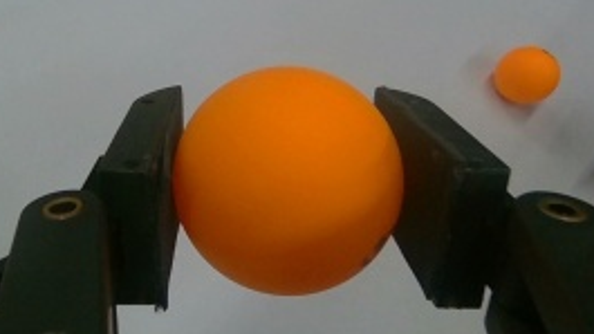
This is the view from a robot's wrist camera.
Question: Is the loose ball's width under 2 cm?
Answer: nope

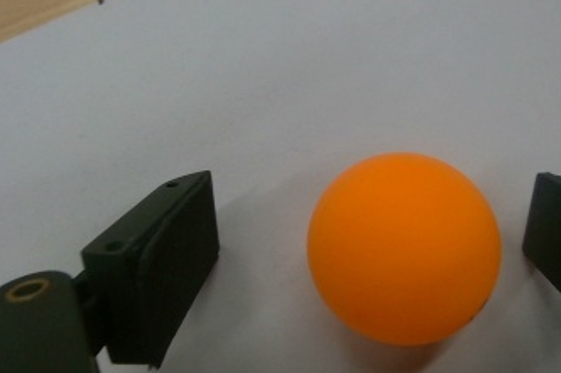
Question: Is the orange ball's width under 7.3 cm?
Answer: yep

